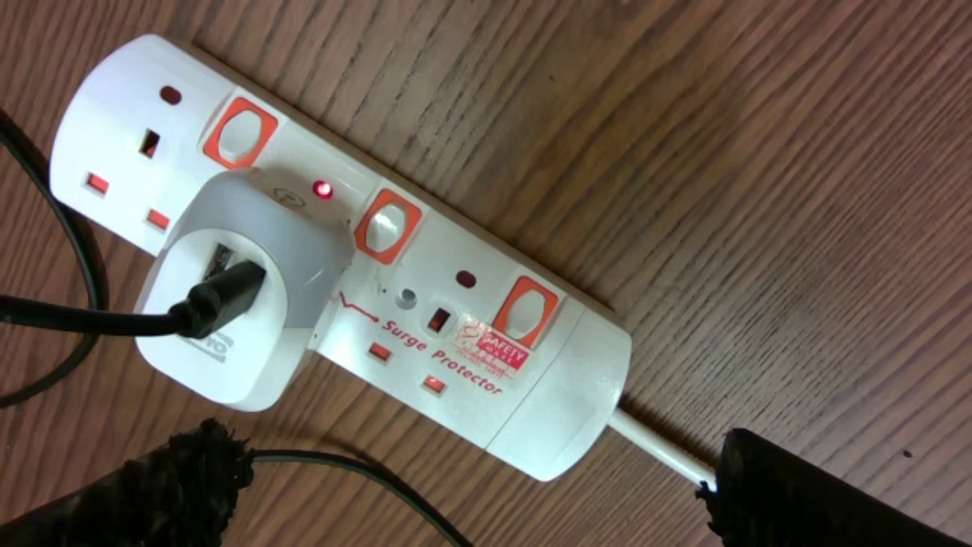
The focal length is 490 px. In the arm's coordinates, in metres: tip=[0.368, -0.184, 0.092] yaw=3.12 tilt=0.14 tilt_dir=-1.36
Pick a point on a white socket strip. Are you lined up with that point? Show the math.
White socket strip: at (453, 324)
Going straight down, the gripper lands at: (490, 313)
Offset right in the image: about -0.013 m
Offset up in the image: about -0.004 m
Image right, in the arm's axes = (cos(yaw), sin(yaw)) = (cos(3.12), sin(3.12)) = (-1.000, 0.022)
Image up, in the arm's axes = (-sin(yaw), cos(yaw)) = (-0.022, -1.000)
Move = offset right * image right + offset up * image up = -0.013 * (-1.000, 0.022) + (-0.004) * (-0.022, -1.000) = (0.013, 0.004) m
New position = tip + move = (0.368, -0.184) + (0.013, 0.004) = (0.381, -0.180) m
Distance to move = sqrt(0.013^2 + 0.004^2) = 0.014 m
Lined up (within 0.02 m)? 0.014 < 0.02, so yes
